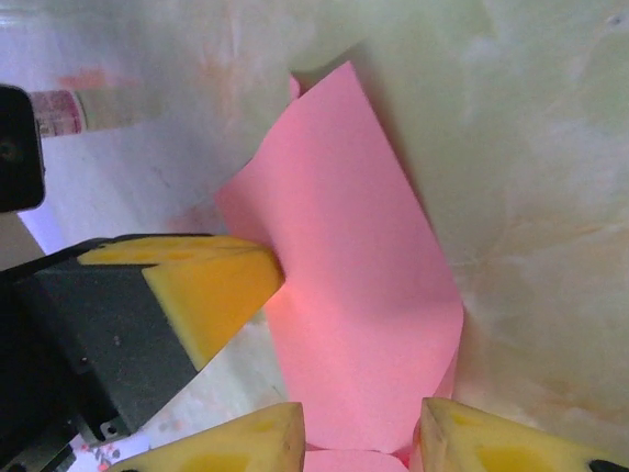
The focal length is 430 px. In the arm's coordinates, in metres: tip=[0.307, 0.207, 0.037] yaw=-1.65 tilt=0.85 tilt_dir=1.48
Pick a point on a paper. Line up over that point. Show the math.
Paper: at (351, 285)
Going straight down, the gripper lands at: (433, 370)
Gap right in the image ≈ -0.027 m
Gap up in the image ≈ 0.014 m
Image right, in the arm's axes = (cos(yaw), sin(yaw)) = (cos(-1.65), sin(-1.65)) = (-0.079, -0.997)
Image up, in the arm's axes = (-sin(yaw), cos(yaw)) = (0.997, -0.079)
Move = gap right × image right + gap up × image up = -0.027 × (-0.079, -0.997) + 0.014 × (0.997, -0.079) = (0.016, 0.026) m
Goal = tip + move = (0.307, 0.207) + (0.016, 0.026) = (0.323, 0.233) m
Distance to move = √(0.016² + 0.026²) = 0.031 m
Lined up before moving (within 0.02 m)? 0.031 ≥ 0.02, so no
